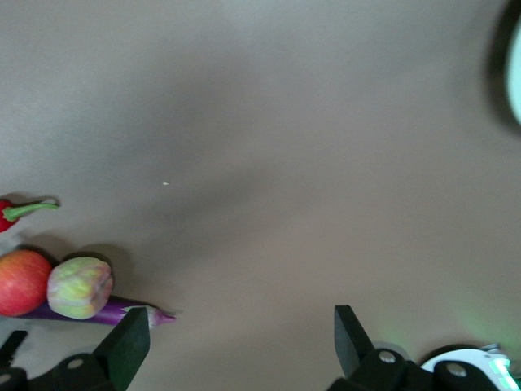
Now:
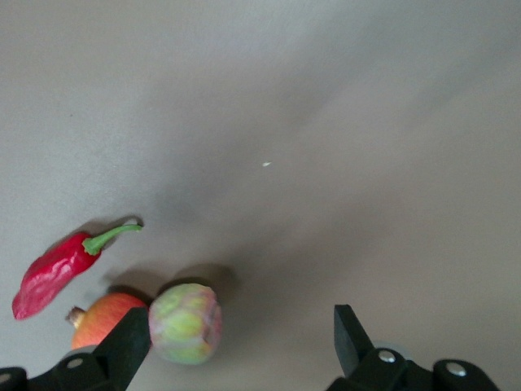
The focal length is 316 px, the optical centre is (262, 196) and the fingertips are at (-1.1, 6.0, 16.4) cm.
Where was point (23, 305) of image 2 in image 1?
out of view
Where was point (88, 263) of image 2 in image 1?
[4, 227]
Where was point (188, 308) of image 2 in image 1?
[82, 276]
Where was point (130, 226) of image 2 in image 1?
[48, 205]
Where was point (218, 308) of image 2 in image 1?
[110, 280]
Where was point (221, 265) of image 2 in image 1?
[121, 248]
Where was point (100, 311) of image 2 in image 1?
[14, 259]
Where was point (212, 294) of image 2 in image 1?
[108, 268]
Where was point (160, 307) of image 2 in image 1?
[60, 272]
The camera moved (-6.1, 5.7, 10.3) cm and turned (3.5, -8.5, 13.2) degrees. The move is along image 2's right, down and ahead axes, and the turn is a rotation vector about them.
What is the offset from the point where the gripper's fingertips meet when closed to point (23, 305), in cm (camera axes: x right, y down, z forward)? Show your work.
Match in image 1: out of view, so can't triangulate
Depth ≈ 29.8 cm
Right of the camera ≈ -22.8 cm
Down from the camera ≈ 10.3 cm
Offset = (right, down, depth) - fingertips = (-22.8, 10.3, 29.8) - (-1.1, 6.0, 16.4) = (-21.7, 4.3, 13.4) cm
Between the fingers? no
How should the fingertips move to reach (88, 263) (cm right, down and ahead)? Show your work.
Match in image 1: (4, 227)
Lens distortion: small
With the camera's turn undone = (4, 227) rotated by (-3.5, 8.5, -13.2) degrees = (86, 291)
Shift in y = 291 - 263 = 28 px
Pixels from centre = 291 - 196 = 95 px
Depth = (focal length * move down - pixels from centre * move ahead) / shift = (316 * 5.7 - 95 * 10.3) / 28 = (1801.2 - 978.5) / 28 = 822.7 / 28 = 29.4 cm
Right of the camera ≈ -16.4 cm
Down from the camera ≈ 6.2 cm
Offset = (right, down, depth) - fingertips = (-16.4, 6.2, 29.4) - (-1.1, 6.0, 16.4) = (-15.3, 0.2, 13.0) cm
Between the fingers? no
